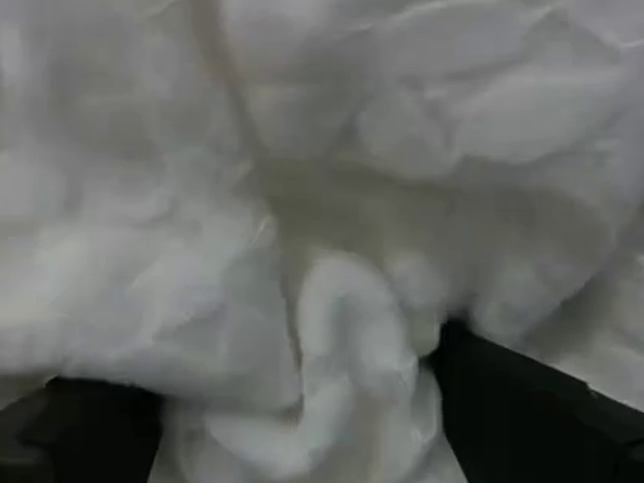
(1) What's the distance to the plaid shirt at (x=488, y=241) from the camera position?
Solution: plaid shirt not found
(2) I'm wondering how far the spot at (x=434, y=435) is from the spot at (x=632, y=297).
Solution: 1.8 inches
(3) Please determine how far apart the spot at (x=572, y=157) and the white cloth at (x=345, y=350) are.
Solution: 2.0 inches
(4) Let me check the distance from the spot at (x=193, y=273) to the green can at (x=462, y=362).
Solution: not found
